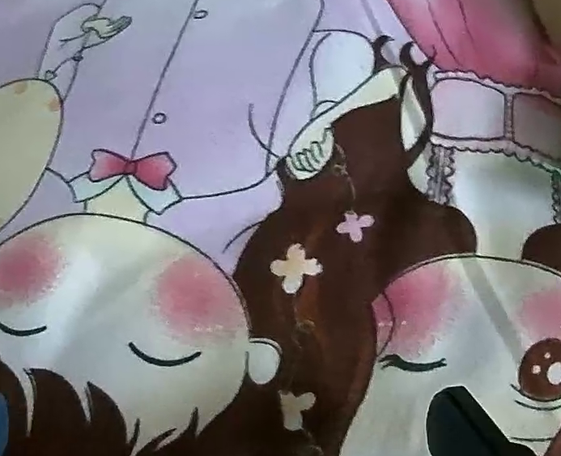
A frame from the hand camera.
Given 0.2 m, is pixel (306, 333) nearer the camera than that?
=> Yes
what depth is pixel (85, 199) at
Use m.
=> Along the camera's viewing axis, pixel (85, 199) is 0.144 m out.
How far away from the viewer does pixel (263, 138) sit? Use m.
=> The estimated depth of pixel (263, 138) from the camera is 0.151 m.
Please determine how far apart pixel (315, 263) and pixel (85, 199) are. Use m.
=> The distance separating pixel (315, 263) and pixel (85, 199) is roughly 0.072 m.
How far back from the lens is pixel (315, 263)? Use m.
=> The camera sees pixel (315, 263) at a depth of 0.144 m.
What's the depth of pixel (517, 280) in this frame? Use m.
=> Pixel (517, 280) appears at a camera distance of 0.139 m.
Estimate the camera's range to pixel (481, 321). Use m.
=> Looking through the camera, pixel (481, 321) is about 0.136 m away.
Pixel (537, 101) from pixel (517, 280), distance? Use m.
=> Pixel (517, 280) lies at a distance from pixel (537, 101) of about 0.066 m.
